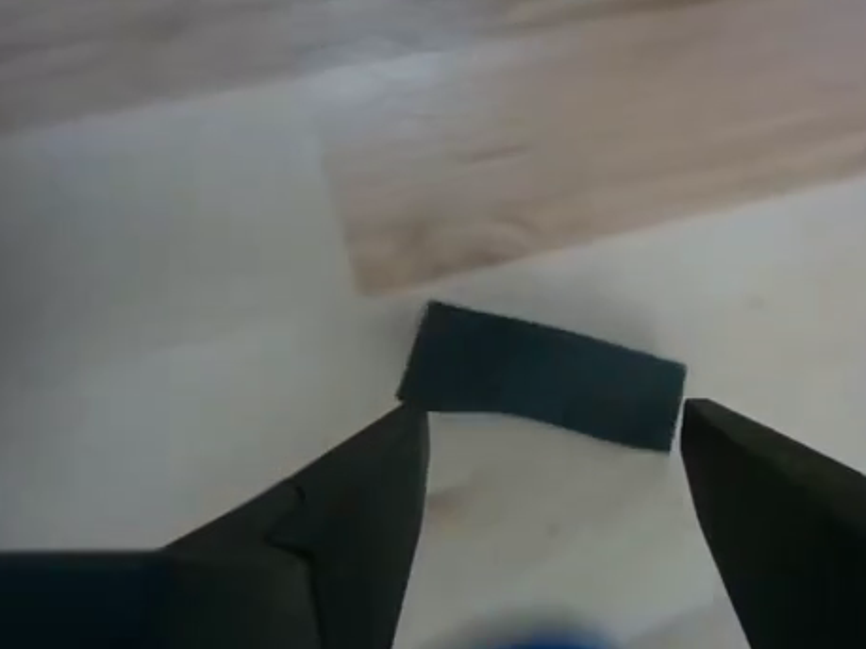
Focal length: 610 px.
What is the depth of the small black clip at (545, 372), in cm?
13.0
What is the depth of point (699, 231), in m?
0.136
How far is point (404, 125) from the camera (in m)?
0.121
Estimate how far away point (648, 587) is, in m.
0.145
